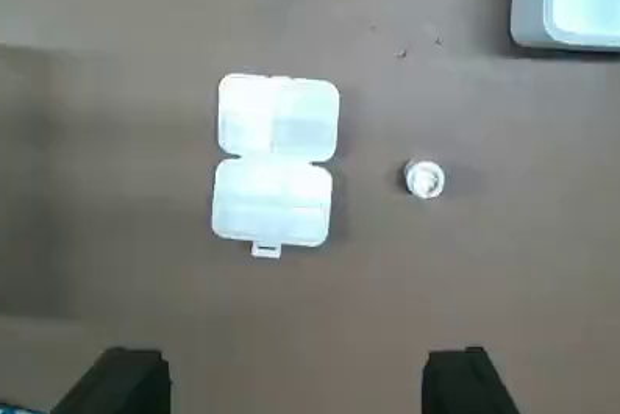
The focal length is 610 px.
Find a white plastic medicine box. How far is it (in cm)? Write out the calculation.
Location: (277, 122)
Edge pixels: (268, 257), (280, 78)
Apparent size = √((280 − 268)² + (257 − 78)²) = 179 px
Physical size ≈ 16.4 cm
Distance from the camera = focal length × physical size / apparent size = 610 × 16.4 / 179 = 55.9 cm
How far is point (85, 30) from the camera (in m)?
0.563
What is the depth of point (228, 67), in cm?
56.6
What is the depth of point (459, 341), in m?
0.603
